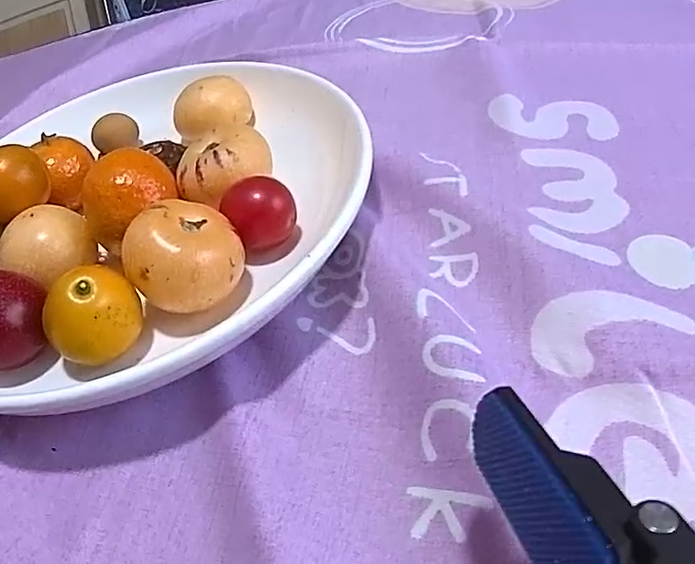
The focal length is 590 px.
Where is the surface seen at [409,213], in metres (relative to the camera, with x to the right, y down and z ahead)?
(0.028, -0.030, 0.255)

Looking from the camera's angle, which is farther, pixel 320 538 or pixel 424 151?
pixel 424 151

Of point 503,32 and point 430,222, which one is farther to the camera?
point 503,32

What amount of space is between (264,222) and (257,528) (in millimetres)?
117

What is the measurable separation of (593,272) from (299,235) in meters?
0.12

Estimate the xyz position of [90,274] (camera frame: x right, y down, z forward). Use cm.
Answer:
(-9.0, -0.2, 19.1)

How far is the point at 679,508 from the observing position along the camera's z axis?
14.6 cm

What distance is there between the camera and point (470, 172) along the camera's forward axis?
277mm

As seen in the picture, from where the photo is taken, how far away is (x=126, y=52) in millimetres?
473

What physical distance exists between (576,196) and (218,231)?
0.16 meters

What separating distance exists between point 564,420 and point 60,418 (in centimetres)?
18.4

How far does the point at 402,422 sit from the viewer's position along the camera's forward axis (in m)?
0.19

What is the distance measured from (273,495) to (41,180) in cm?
18.1

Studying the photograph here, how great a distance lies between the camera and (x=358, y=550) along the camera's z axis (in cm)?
15.7

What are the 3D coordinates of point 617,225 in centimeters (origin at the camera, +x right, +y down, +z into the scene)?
(11.9, -2.2, 23.5)

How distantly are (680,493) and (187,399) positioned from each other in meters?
0.17

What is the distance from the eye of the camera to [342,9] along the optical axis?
0.49 m

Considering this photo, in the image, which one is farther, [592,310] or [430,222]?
[430,222]

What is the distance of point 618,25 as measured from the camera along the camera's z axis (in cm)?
38.2

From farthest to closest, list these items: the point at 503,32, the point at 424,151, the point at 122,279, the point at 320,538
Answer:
1. the point at 503,32
2. the point at 424,151
3. the point at 122,279
4. the point at 320,538

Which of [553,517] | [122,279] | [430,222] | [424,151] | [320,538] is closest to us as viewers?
[553,517]

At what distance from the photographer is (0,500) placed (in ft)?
0.57

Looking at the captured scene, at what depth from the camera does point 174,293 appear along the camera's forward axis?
7.86 inches
